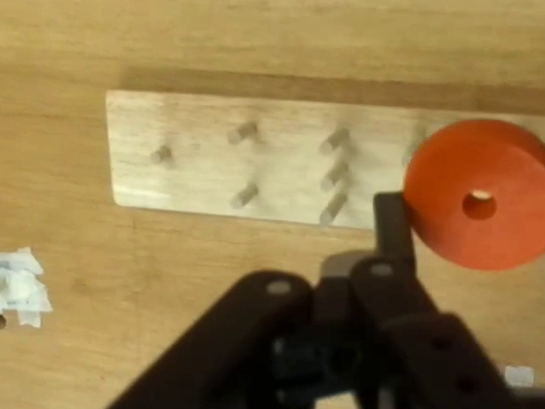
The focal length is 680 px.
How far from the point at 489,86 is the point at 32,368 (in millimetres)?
284

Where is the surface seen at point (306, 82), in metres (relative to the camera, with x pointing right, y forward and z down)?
(0.015, 0.297, -0.053)

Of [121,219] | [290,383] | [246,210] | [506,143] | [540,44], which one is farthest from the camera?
[121,219]

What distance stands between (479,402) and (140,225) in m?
0.277

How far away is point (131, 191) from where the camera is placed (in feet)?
1.075

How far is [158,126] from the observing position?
31.2 cm

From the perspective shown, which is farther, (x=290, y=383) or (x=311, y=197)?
(x=311, y=197)

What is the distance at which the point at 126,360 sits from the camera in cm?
37.4

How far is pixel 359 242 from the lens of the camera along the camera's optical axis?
0.312 m

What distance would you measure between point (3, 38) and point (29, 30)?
0.049ft

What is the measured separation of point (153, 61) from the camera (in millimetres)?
316

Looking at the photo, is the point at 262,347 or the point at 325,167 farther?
the point at 325,167

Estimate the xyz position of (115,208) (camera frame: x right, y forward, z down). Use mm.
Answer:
(-75, 346, 1)

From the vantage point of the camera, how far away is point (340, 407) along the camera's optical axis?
341 mm

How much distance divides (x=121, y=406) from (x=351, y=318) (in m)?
0.042

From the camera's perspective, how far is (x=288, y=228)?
321mm

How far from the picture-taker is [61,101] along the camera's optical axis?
0.337m
